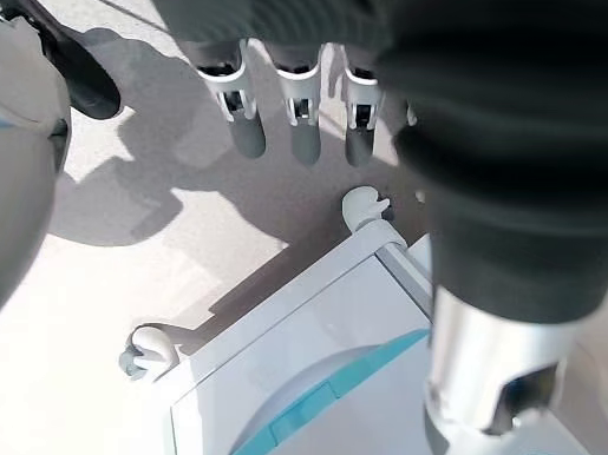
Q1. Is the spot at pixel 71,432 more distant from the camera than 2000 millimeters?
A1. no

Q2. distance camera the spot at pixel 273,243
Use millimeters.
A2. The depth is 838 millimeters.

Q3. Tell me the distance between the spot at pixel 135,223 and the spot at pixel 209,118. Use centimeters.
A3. About 25.4 centimeters apart.

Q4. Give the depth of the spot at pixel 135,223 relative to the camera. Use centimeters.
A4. That's 75.1 centimeters.

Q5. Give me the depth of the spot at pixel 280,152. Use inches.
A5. 29.9 inches or so.

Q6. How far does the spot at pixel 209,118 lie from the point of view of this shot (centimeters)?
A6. The camera is 70.4 centimeters from the spot at pixel 209,118.

